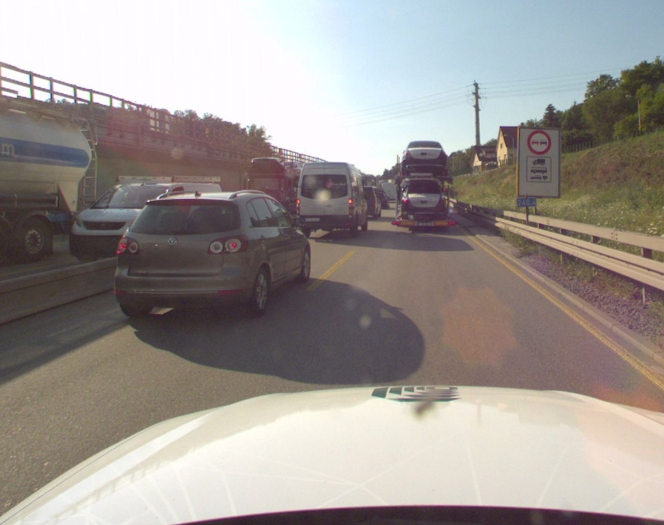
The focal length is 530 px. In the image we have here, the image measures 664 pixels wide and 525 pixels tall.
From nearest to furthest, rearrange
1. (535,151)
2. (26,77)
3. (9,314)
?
(9,314) → (535,151) → (26,77)

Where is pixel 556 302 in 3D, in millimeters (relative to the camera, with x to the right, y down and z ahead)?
(3100, 540, 6962)

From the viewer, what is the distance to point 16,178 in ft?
42.1

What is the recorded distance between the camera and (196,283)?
5977 millimetres

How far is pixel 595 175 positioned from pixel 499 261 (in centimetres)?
3509

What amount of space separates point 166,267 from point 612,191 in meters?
32.5

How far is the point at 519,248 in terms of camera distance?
13.0m

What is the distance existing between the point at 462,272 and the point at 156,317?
19.3 ft

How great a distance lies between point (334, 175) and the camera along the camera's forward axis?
17.3 meters

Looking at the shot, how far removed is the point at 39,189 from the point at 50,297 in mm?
6990

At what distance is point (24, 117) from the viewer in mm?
13441

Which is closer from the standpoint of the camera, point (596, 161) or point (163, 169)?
point (163, 169)

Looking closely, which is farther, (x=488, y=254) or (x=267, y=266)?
(x=488, y=254)

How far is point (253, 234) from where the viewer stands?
6.72 metres

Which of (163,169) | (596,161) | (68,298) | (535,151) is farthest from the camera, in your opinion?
(596,161)

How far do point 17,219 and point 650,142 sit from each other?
43.0m

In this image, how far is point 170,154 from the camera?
1366 inches

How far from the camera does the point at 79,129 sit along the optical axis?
1533 centimetres

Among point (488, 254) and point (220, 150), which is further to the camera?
point (220, 150)

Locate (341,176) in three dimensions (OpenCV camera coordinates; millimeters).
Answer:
(417, -2837, 17370)

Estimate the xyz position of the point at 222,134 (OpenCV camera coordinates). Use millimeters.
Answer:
(-8386, -10216, 42570)

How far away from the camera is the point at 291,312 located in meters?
7.12

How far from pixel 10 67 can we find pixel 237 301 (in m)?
20.5
